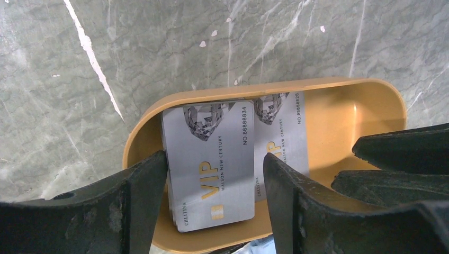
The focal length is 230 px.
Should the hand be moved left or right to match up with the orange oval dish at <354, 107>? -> That's right.
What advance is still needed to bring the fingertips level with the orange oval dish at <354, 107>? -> 56 millimetres or so.
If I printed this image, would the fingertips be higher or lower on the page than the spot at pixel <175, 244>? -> In the image, the fingertips appear higher than the spot at pixel <175, 244>.
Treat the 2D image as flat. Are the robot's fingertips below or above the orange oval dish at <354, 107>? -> In the 2D image, the robot's fingertips are below the orange oval dish at <354, 107>.
